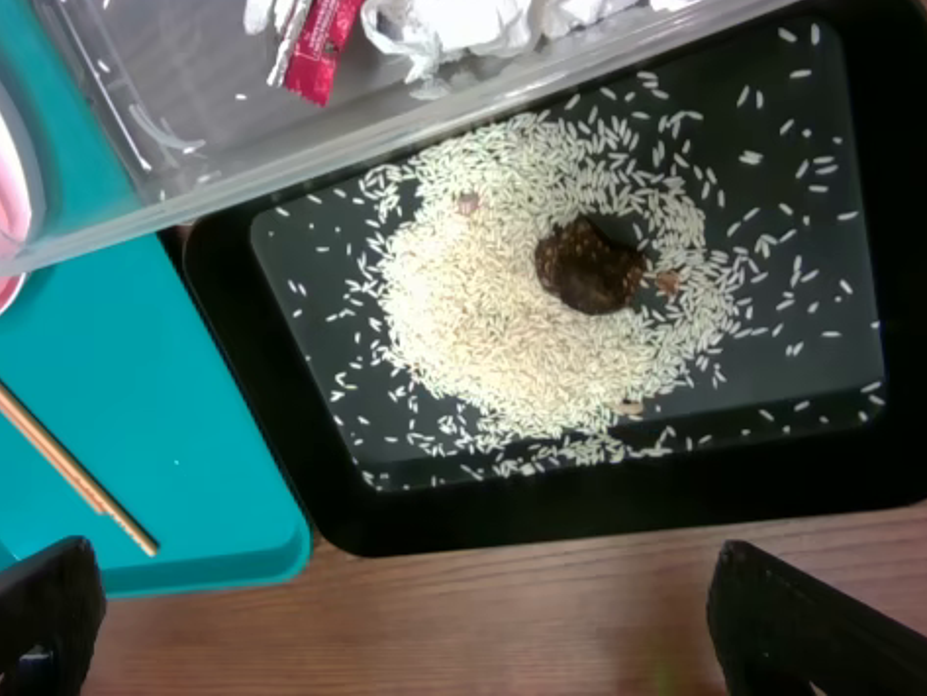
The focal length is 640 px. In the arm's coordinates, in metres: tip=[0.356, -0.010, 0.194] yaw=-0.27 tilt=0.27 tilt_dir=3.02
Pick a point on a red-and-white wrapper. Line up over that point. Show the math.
Red-and-white wrapper: pixel (300, 79)
Going straight down, the gripper lands at: (528, 219)
Offset right in the picture: about -0.082 m
Offset up in the picture: about 0.055 m
Picture right, in the arm's axes = (cos(yaw), sin(yaw)) = (cos(-0.27), sin(-0.27)) = (0.964, -0.267)
Picture up, in the arm's axes = (-sin(yaw), cos(yaw)) = (0.267, 0.964)
Move = offset right * picture right + offset up * picture up = -0.082 * (0.964, -0.267) + 0.055 * (0.267, 0.964) = (-0.064, 0.075) m
Target = tip + move = (0.356, -0.010) + (-0.064, 0.075) = (0.292, 0.065) m
Distance to move = sqrt((-0.064)^2 + 0.075^2) = 0.099 m
Lined up before the move (within 0.02 m)? 0.099 >= 0.02, so no
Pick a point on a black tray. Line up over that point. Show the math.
Black tray: pixel (880, 463)
Going straight down, the gripper lands at: (528, 219)
Offset right in the picture: about 0.150 m
Offset up in the picture: about -0.083 m
Picture right, in the arm's axes = (cos(yaw), sin(yaw)) = (cos(-0.27), sin(-0.27)) = (0.964, -0.267)
Picture up, in the arm's axes = (-sin(yaw), cos(yaw)) = (0.267, 0.964)
Move = offset right * picture right + offset up * picture up = 0.150 * (0.964, -0.267) + (-0.083) * (0.267, 0.964) = (0.122, -0.120) m
Target = tip + move = (0.356, -0.010) + (0.122, -0.120) = (0.478, -0.130) m
Distance to move = sqrt(0.122^2 + (-0.120)^2) = 0.171 m
Lined up before the move (within 0.02 m)? 0.171 >= 0.02, so no
